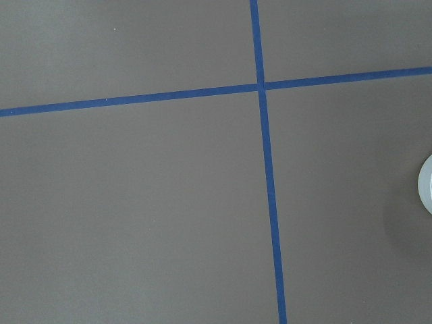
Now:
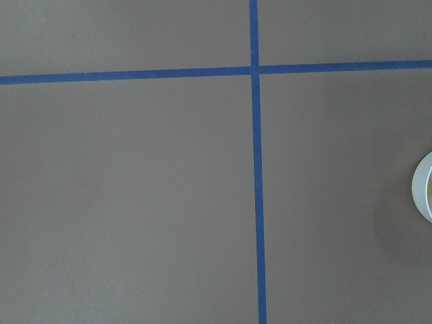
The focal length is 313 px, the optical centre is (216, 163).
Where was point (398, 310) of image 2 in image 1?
[414, 308]
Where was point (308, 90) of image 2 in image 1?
[312, 102]
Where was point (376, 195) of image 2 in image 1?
[384, 196]
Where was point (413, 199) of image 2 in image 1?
[420, 198]
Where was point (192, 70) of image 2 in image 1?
[203, 90]
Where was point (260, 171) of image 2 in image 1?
[272, 180]
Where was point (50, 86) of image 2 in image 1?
[75, 112]
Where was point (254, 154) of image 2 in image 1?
[265, 164]
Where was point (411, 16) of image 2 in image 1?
[404, 27]
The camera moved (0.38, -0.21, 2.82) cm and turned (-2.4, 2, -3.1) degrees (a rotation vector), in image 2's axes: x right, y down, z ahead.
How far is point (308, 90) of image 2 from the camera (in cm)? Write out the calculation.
In image 1: (312, 102)
Lens distortion: small
Corrected for the turn = (312, 102) rotated by (2.4, -2, 3.1) degrees = (304, 94)
Shift in x = 304 - 308 = -4 px, too small to triangulate
Depth ~ 38.3 cm
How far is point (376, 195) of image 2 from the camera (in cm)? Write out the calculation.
In image 1: (384, 196)
Lens distortion: small
Corrected for the turn = (384, 196) rotated by (2.4, -2, 3.1) degrees = (368, 191)
Shift in x = 368 - 376 = -8 px, too small to triangulate
Depth ~ 38.7 cm
